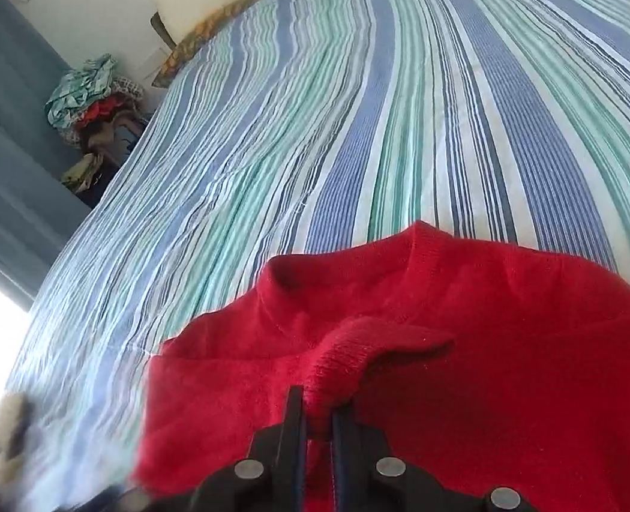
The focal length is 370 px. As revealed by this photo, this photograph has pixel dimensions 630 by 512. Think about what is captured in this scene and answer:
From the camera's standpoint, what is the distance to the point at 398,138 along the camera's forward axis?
15.68 inches

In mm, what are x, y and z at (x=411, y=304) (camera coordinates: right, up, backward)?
(62, -30, -232)

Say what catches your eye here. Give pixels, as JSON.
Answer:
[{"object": "ribbed sleeve cuff", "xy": [352, 362]}]

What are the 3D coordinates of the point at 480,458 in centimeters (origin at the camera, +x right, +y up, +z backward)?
(8.2, -9.6, -14.6)

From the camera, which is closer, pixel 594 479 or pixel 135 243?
pixel 594 479

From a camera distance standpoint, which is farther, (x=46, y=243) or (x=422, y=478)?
(x=46, y=243)

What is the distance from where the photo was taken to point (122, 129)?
177.7 cm

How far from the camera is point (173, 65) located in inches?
54.86

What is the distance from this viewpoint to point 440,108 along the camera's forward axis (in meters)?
0.394

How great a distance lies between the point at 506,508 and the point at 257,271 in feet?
1.120

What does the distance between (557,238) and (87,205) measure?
78.01 inches

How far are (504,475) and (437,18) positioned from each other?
0.808 metres

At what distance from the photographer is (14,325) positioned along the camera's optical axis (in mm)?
1390

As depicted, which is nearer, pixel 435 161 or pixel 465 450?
pixel 465 450

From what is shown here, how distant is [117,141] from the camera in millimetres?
1779

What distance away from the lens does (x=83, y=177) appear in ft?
5.363

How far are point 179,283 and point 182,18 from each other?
1.427 m

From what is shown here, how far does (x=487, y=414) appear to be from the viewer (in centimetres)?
16.0
